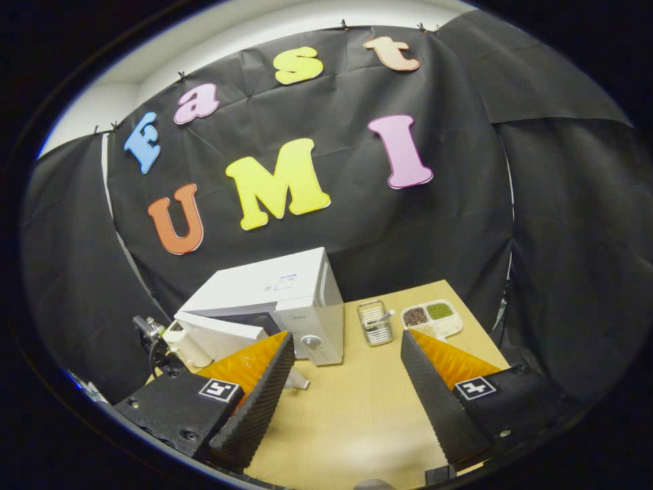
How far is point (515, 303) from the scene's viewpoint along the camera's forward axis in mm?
699

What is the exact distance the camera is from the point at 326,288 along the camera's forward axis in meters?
0.552

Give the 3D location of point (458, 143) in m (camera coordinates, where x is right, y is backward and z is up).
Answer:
(0.492, -0.639, 0.442)

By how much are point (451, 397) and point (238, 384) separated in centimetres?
9.0

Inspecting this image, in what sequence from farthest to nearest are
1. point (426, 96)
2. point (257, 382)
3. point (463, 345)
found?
1. point (426, 96)
2. point (463, 345)
3. point (257, 382)

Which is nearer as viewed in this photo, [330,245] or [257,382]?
[257,382]

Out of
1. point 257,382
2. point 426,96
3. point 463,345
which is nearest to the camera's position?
point 257,382

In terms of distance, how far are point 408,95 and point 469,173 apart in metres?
0.417

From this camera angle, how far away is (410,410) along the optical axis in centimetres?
29.3

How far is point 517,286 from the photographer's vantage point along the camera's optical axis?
67.9cm

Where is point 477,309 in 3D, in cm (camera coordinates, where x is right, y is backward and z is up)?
(73.1, -84.0, -35.8)

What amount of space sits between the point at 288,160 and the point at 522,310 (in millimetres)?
1239

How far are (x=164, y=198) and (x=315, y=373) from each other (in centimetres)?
100.4

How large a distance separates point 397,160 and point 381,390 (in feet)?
2.595

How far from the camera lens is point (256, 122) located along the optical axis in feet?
2.361

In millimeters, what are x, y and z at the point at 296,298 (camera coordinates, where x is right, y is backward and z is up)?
(-61, -433, -123)

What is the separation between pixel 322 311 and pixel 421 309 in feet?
1.020

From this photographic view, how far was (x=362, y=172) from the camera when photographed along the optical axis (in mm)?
740

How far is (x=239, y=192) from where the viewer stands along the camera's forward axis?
794 mm

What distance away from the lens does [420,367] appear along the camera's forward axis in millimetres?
95

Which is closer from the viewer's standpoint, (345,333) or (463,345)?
(463,345)

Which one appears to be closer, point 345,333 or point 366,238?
point 345,333

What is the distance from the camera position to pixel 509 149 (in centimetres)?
54.8
